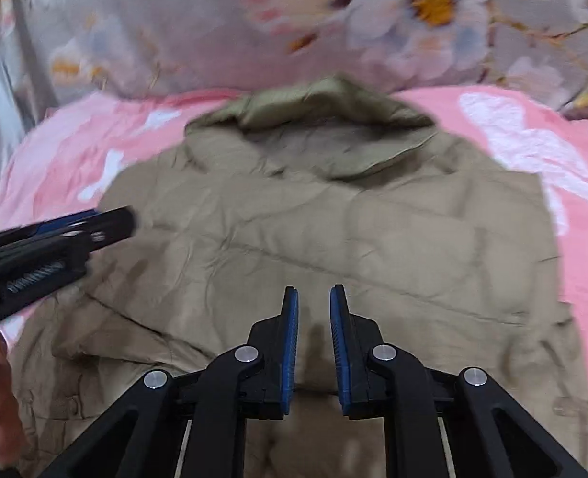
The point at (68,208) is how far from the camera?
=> Roughly 37.6 centimeters.
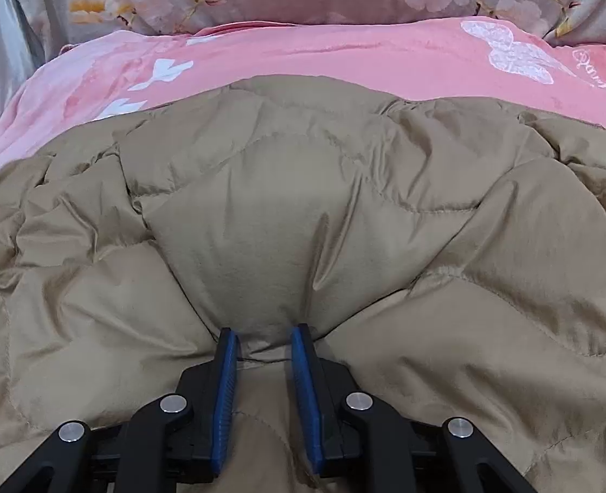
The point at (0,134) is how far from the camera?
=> Roughly 46.4 centimeters.
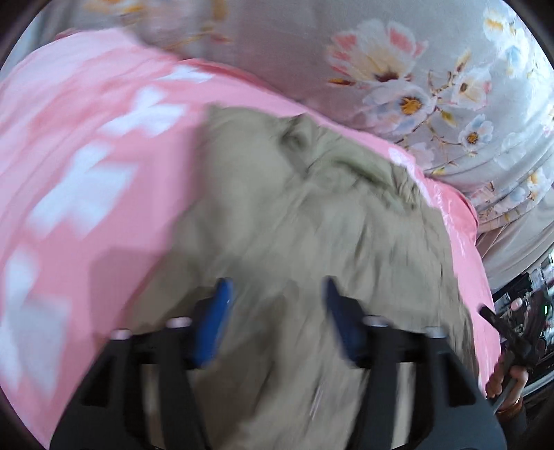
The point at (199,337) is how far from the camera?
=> Roughly 6.8 centimeters.
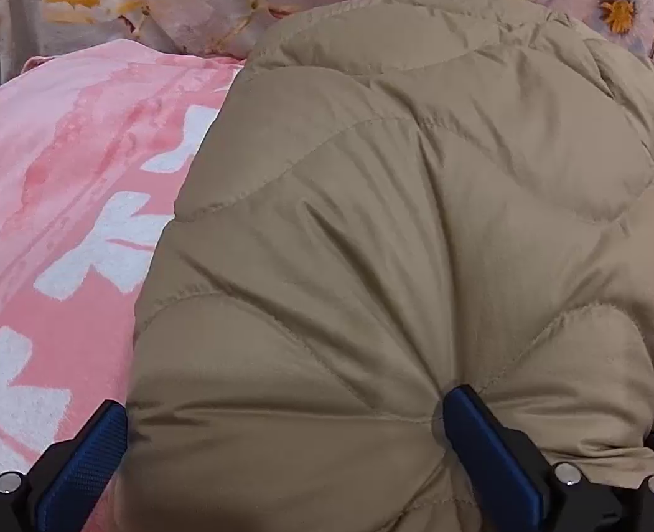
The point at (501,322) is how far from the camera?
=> Roughly 9.9 centimeters.
